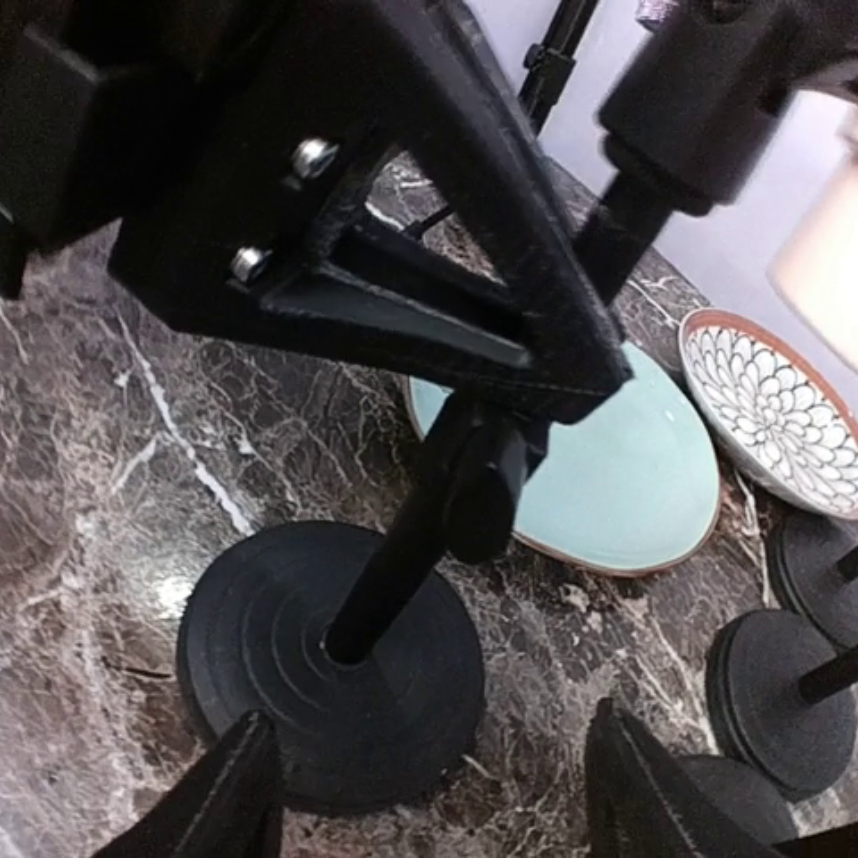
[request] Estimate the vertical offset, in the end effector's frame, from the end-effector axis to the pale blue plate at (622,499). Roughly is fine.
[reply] 0.08 m down
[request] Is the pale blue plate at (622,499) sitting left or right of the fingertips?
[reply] Right
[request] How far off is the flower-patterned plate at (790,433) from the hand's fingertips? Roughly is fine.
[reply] 0.45 m
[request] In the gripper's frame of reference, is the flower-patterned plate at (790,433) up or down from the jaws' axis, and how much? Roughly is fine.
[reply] 0.10 m down
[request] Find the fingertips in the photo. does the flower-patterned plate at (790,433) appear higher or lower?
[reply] Higher
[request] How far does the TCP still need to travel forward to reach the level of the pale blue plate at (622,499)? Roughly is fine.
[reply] 0.21 m
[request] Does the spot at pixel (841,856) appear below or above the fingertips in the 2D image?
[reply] Below
